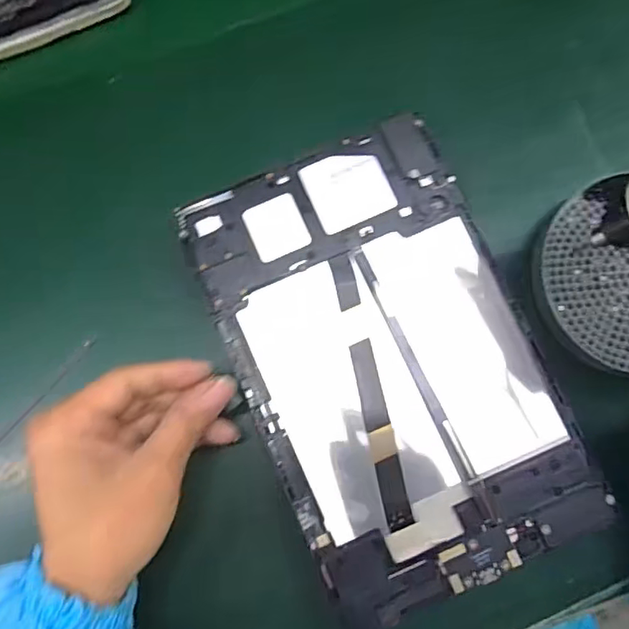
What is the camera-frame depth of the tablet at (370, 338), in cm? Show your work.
Opposite edges: (299, 159), (494, 581)
Actual span parallel to the image plane ≈ 24.6 cm
Span in pixels = √((494 − 299)² + (581 − 159)²) = 465 px
Focal length ≈ 540 px
Depth = focal length × actual span / span in pixels = 540 × 24.6 / 465 = 28.6 cm
